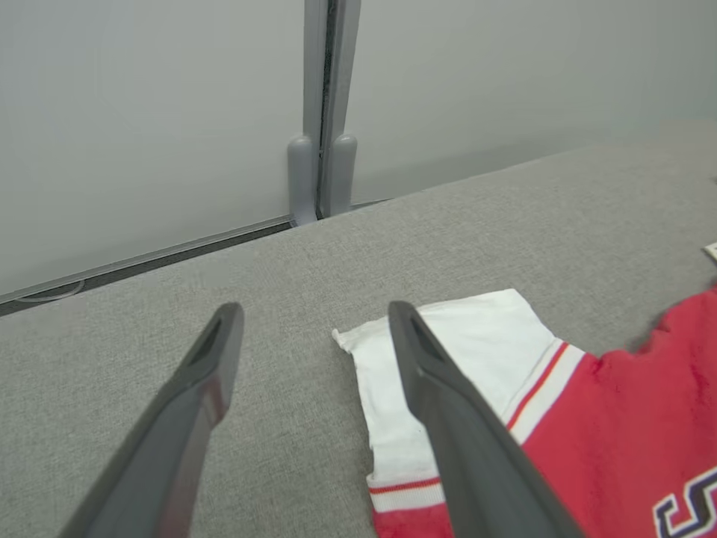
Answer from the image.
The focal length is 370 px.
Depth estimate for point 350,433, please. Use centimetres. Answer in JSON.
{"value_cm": 20}
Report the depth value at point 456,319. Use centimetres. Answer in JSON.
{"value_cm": 24}
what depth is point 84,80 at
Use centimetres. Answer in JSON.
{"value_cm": 35}
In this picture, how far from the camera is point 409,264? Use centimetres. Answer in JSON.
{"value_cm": 27}
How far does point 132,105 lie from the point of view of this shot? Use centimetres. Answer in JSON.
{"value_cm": 39}
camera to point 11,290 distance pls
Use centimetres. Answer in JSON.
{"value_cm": 46}
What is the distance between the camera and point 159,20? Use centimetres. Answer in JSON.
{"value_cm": 34}
